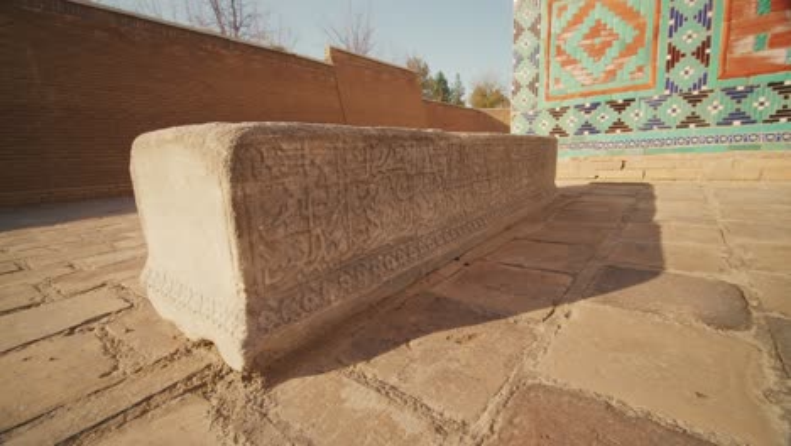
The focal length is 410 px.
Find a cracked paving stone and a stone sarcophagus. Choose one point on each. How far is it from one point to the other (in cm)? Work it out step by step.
Cracked paving stone: pixel (441, 353), depth ≈ 93.4 cm
Stone sarcophagus: pixel (315, 218), depth ≈ 101.2 cm
Difference in the image plane ≈ 42.8 cm
Depth difference = 101.2 - 93.4 = 7.8 cm
Straight-line distance = sqrt(difference in the image plane^2 + depth difference^2) = sqrt(42.8^2 + 7.8^2) = 43.5 cm
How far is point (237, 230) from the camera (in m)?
0.868
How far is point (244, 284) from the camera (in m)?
0.884
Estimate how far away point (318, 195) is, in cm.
101.2
